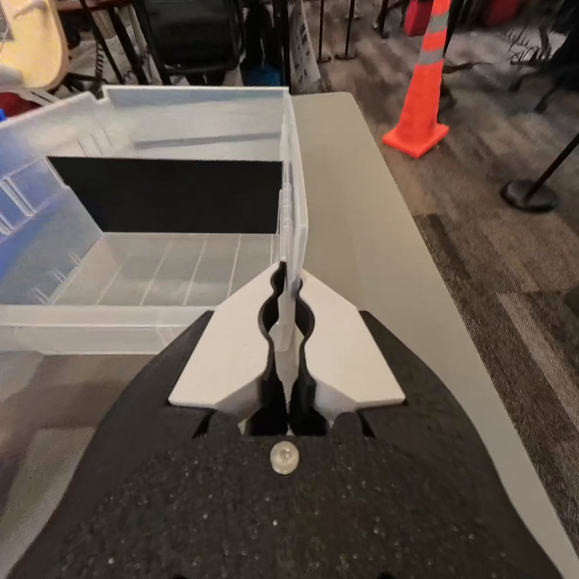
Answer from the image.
lens-to-point x=293, y=33 distance: 174 cm
more distant: point x=113, y=13 or point x=241, y=196: Point x=113, y=13
point x=464, y=159–point x=80, y=356 distance: 200 cm
camera proximity point x=345, y=16 vs point x=464, y=159: Point x=464, y=159
point x=545, y=114 depth value: 175 cm
